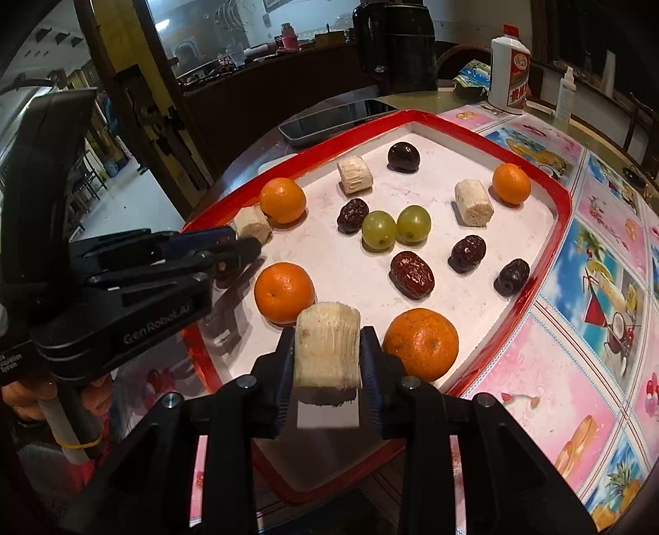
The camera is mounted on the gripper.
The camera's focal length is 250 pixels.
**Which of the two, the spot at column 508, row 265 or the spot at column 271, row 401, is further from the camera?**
The spot at column 508, row 265, I'd say.

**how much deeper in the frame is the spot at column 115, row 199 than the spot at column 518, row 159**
The spot at column 115, row 199 is 84.5 in farther back.

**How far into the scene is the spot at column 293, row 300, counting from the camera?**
It's about 5.2 in away.

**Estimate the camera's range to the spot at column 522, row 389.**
Around 4.0 in.

